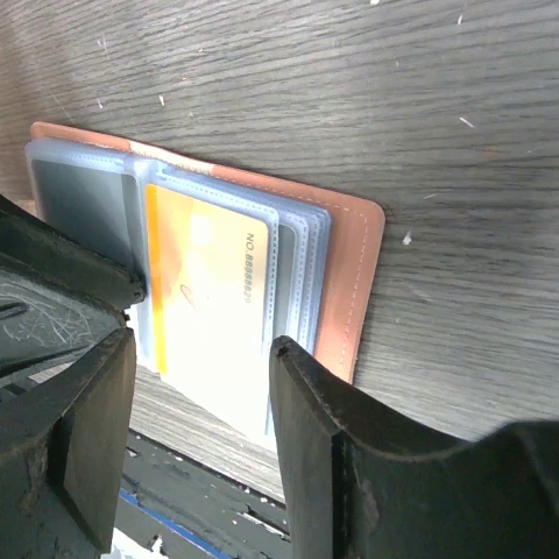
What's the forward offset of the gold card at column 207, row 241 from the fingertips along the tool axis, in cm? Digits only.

3.8

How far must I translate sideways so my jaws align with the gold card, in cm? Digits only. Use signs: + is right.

+0.2

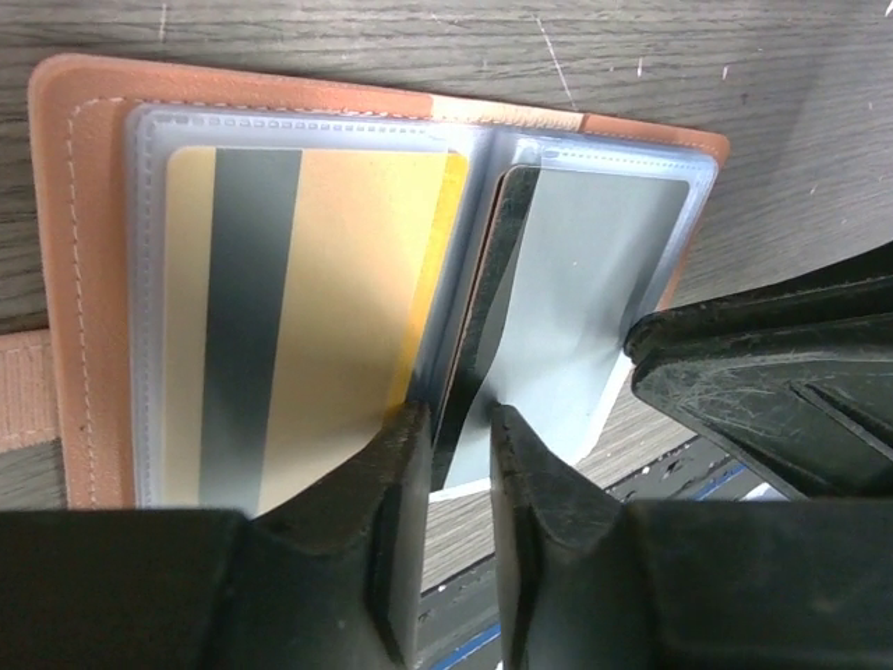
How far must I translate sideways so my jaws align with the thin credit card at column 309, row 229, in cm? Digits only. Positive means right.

-2.5

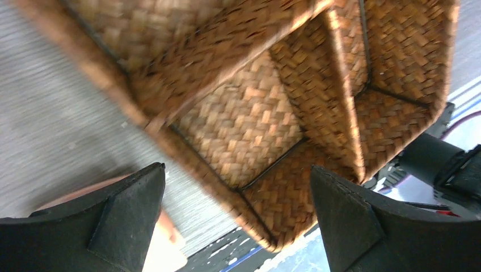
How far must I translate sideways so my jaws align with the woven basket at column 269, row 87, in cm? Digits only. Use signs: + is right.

+2.7

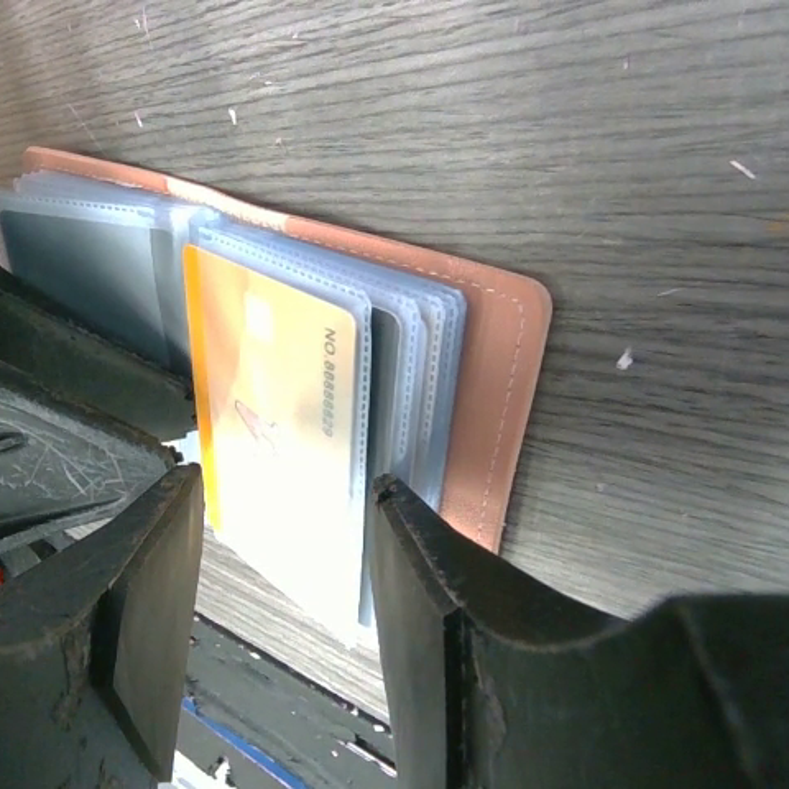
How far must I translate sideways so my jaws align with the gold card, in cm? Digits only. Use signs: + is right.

-0.2

